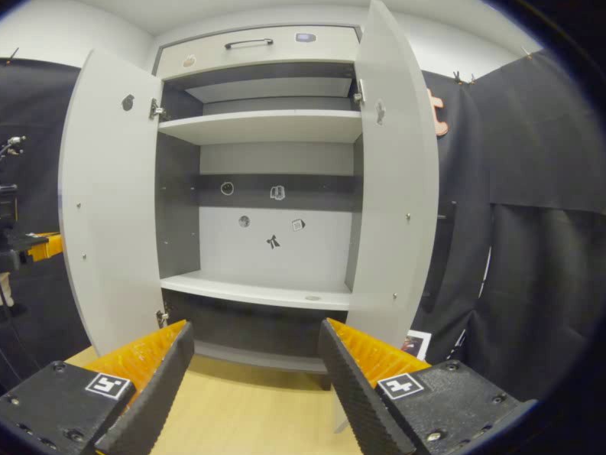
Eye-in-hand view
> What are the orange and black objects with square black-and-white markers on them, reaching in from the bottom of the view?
Your gripper's fingers
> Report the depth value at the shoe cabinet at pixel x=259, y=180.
Approx. 319 mm.
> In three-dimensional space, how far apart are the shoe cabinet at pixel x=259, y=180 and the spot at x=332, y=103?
Approx. 161 mm.
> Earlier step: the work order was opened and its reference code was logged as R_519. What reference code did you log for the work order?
R_519
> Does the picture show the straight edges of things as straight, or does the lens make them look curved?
Curved, as with a fisheye lens
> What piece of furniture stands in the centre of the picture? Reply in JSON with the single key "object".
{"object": "cabinet"}
